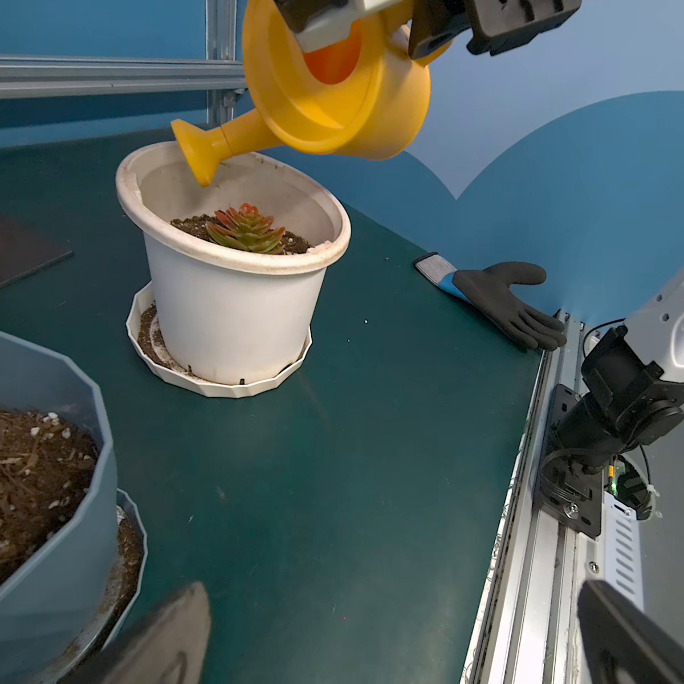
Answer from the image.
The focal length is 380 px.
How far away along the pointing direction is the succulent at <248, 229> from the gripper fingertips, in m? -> approx. 0.256 metres
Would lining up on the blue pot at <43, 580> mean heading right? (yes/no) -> no
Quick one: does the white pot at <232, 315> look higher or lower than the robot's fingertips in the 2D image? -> higher
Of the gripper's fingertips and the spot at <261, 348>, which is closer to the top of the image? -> the spot at <261, 348>
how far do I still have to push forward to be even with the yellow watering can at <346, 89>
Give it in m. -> approx. 0.207 metres
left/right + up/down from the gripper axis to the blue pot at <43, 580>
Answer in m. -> 0.125 metres to the left, 0.035 metres down
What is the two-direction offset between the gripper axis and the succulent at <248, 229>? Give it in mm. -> 115 millimetres to the left, 45 millimetres up
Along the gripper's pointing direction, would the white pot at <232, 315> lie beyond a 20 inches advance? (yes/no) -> no
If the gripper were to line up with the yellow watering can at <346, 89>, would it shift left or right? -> left
